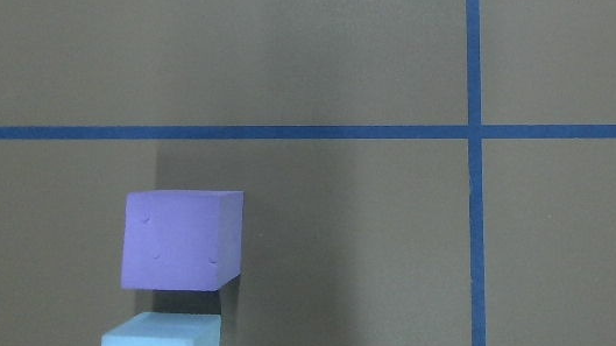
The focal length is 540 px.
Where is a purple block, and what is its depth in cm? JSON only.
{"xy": [184, 233], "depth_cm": 34.3}
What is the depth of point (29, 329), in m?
0.398
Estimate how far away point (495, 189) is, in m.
0.400
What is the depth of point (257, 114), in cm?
41.1
